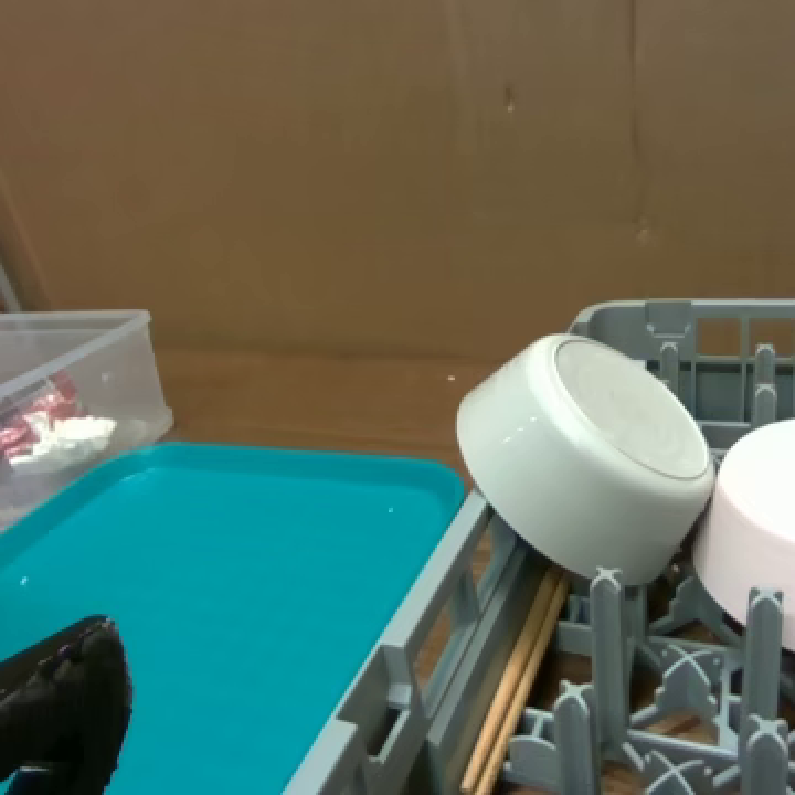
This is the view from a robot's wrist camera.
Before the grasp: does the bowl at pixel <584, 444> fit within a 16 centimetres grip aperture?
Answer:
yes
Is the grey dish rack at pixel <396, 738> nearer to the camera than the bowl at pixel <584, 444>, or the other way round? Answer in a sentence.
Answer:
The grey dish rack is closest.
